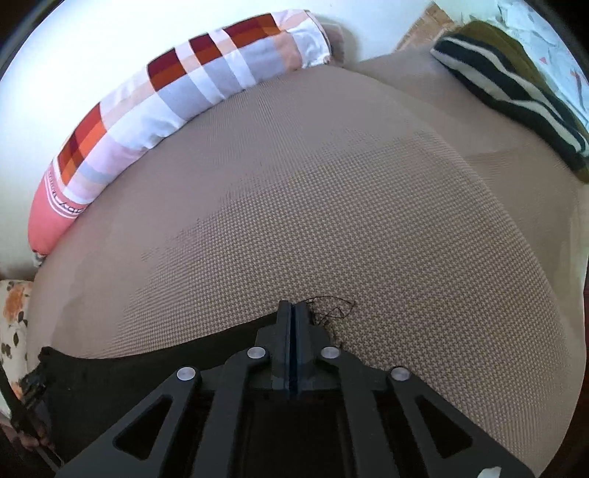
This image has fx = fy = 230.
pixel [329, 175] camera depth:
15.0cm
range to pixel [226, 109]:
26.5cm
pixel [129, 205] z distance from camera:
23.9cm
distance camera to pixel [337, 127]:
17.1cm
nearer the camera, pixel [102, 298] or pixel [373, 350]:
Pixel [373, 350]
